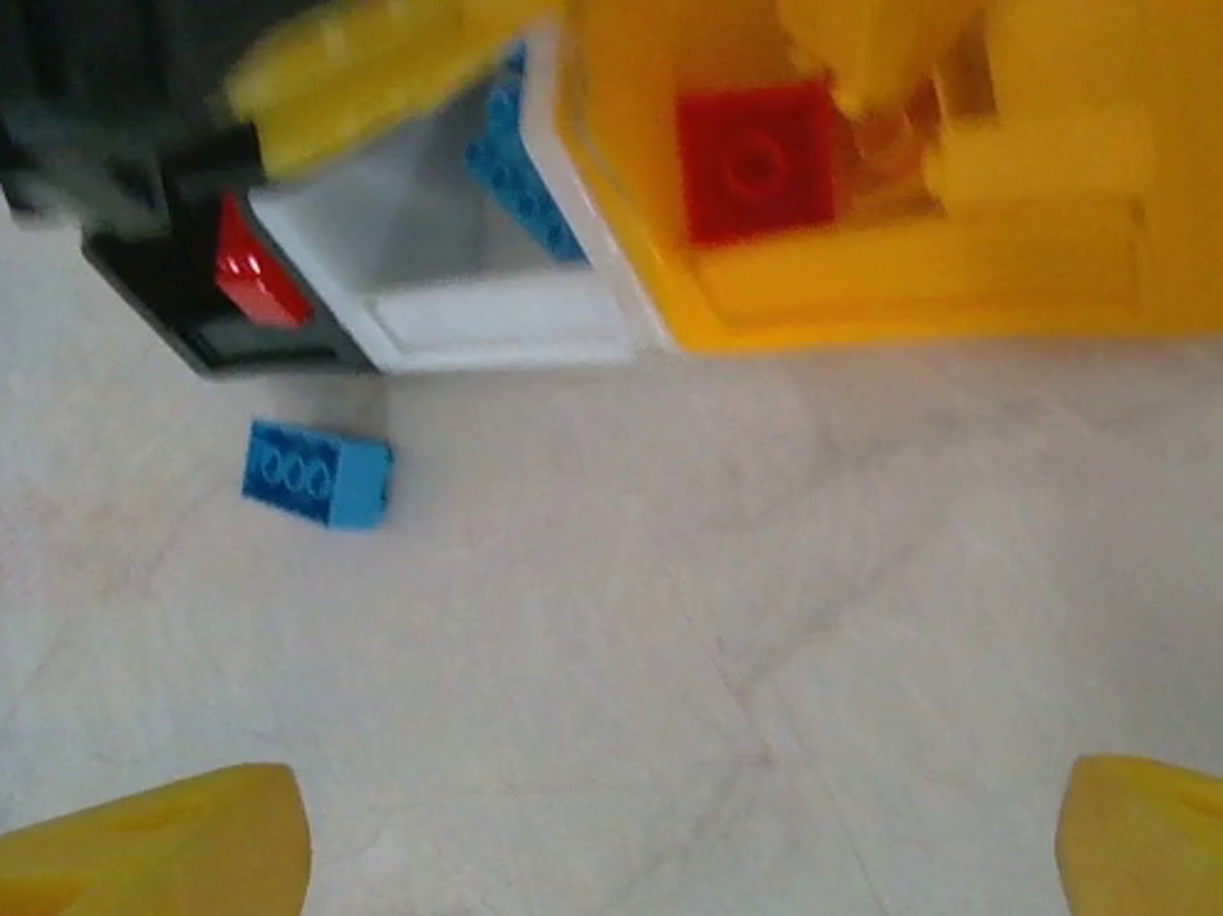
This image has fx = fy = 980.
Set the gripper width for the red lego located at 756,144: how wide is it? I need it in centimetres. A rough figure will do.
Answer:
3
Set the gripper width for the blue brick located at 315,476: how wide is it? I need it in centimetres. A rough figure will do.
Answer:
3
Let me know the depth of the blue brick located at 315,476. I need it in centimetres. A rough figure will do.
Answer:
35
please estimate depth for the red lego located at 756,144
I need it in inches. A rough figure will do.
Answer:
8
